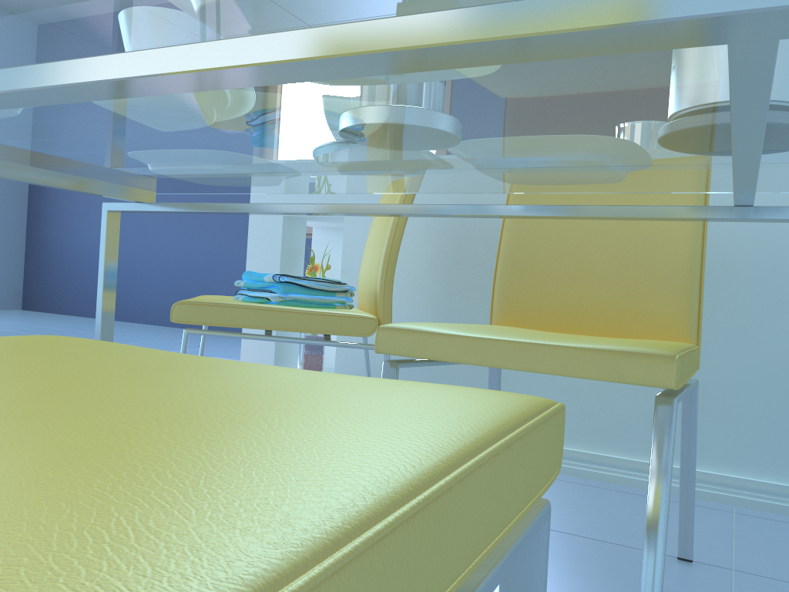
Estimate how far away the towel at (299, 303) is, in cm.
147.1
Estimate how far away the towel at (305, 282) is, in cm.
146.6
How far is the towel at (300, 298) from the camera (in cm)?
146.5
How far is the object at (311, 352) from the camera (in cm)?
236.6
